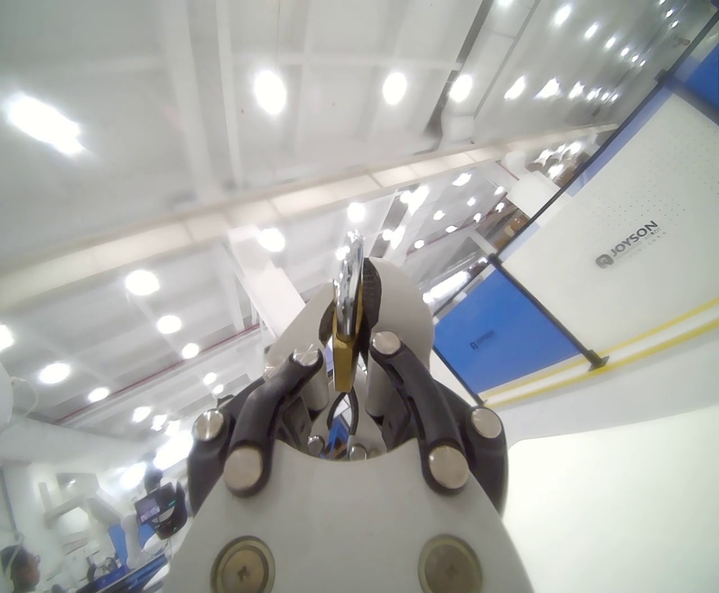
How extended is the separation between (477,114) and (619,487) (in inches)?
266.04

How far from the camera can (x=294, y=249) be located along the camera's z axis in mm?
5186

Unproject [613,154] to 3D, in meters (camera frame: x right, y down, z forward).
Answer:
(1.527, -0.792, 1.475)

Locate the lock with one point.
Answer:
[342, 350]

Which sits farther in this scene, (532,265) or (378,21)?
(378,21)

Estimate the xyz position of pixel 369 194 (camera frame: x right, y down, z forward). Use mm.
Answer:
(257, -1620, 4632)

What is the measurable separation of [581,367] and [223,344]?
5.664 m

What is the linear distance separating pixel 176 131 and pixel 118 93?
2.176 ft

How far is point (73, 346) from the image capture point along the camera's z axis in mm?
3840

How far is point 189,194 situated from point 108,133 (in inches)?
45.00

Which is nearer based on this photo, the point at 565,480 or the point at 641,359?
the point at 565,480

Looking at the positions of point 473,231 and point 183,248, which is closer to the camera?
point 183,248

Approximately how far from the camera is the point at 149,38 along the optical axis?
2.530 m

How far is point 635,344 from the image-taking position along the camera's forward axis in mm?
1780

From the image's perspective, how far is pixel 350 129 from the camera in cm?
444.7

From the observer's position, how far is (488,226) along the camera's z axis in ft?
26.021

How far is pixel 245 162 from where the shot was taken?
3.960m

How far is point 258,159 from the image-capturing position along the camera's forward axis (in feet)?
13.223
